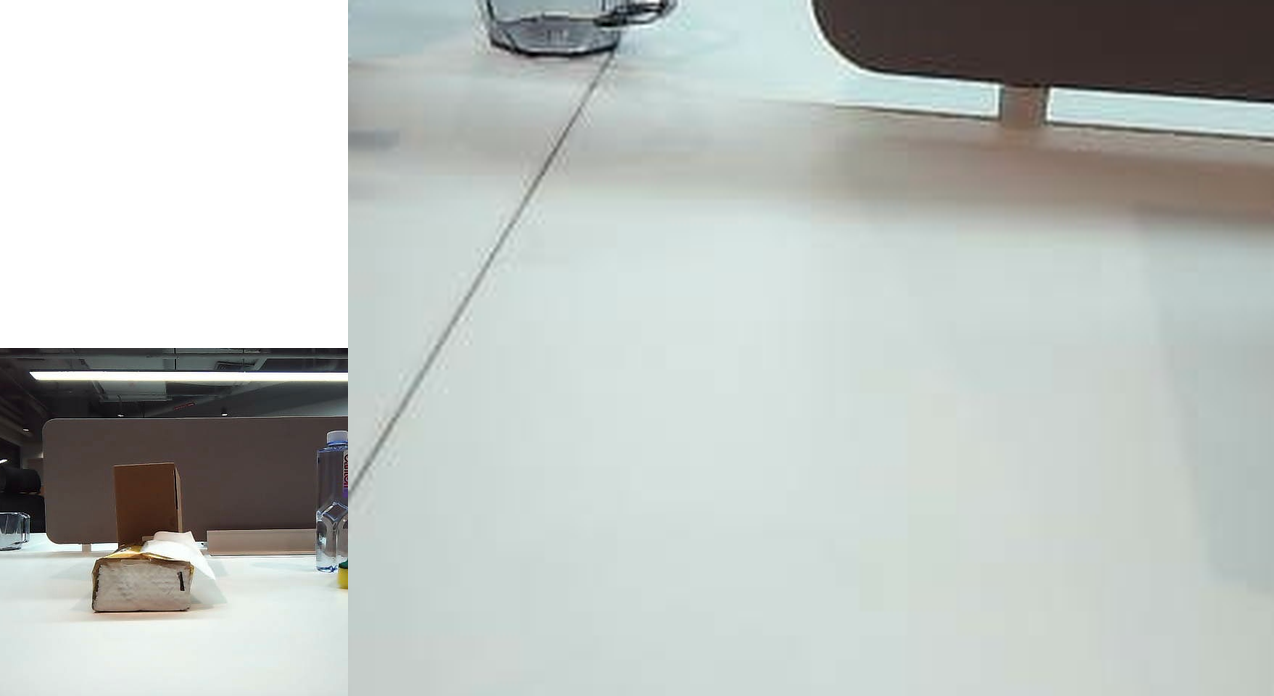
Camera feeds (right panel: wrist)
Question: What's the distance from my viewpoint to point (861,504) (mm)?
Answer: 383

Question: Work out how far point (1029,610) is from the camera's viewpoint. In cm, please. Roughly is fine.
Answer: 34

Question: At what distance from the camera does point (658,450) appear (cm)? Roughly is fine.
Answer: 41

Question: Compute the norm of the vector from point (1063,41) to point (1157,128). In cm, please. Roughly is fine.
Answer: 7

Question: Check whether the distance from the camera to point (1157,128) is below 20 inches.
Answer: no

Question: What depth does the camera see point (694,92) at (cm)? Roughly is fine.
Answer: 67

